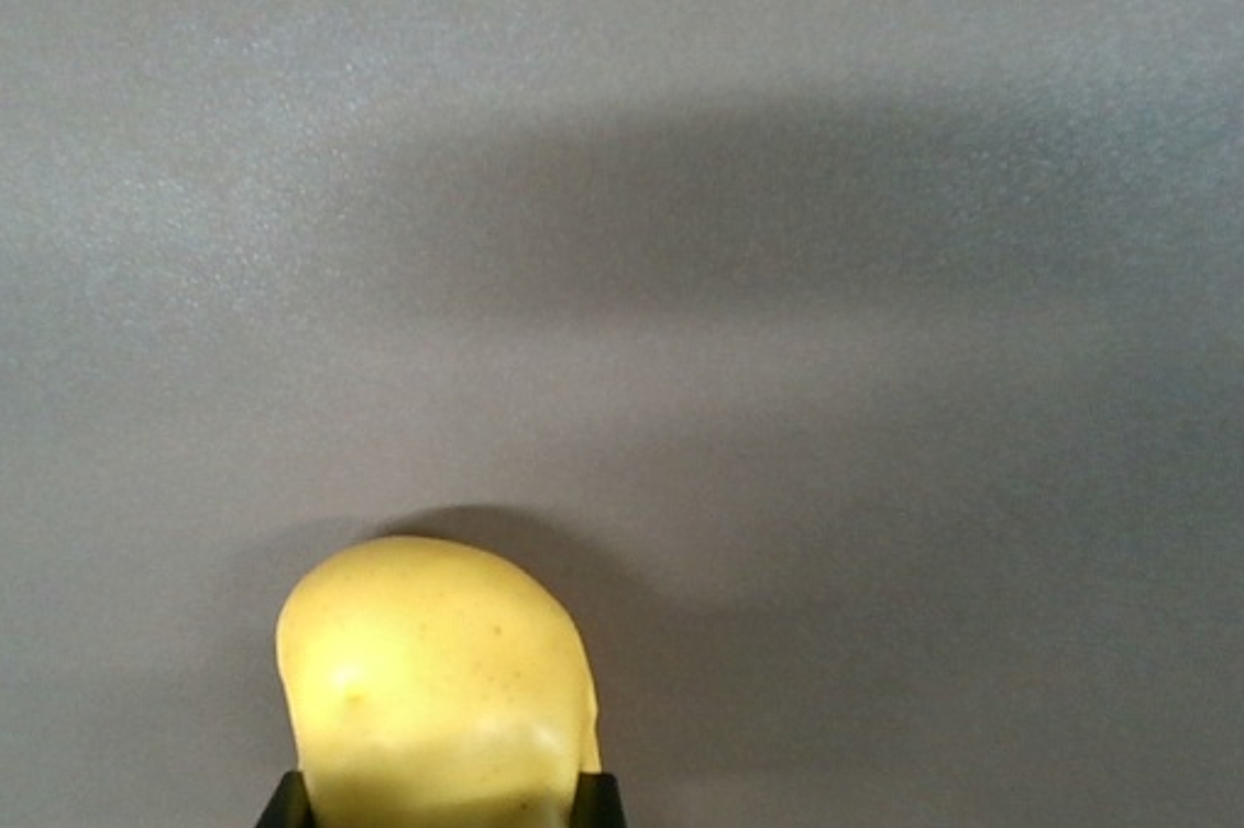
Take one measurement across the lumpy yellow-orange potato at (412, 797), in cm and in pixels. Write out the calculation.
Real span ≈ 4.2 cm
Edges: (310, 810), (577, 778)
Span in the image = √((577 - 310)² + (810 - 778)²) = 269 px
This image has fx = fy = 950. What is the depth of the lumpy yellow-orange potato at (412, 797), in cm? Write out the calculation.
Distance = focal length × real span / span in the image = 950 × 4.2 / 269 = 14.8 cm
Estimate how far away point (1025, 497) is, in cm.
15.8
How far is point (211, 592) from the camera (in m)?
0.17
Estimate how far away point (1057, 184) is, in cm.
14.3
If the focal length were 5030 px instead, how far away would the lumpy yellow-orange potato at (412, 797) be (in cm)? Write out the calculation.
Distance = focal length × real span / span in the image = 5030 × 4.2 / 269 = 78.5 cm
